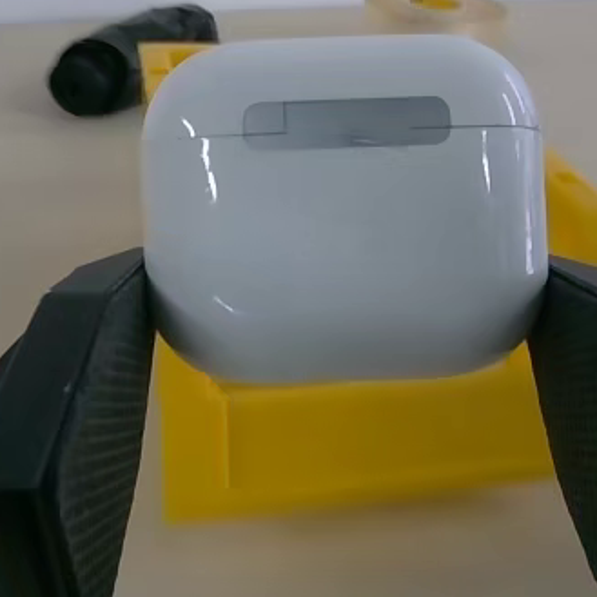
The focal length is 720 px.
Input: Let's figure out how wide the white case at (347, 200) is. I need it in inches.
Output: 2.0 in
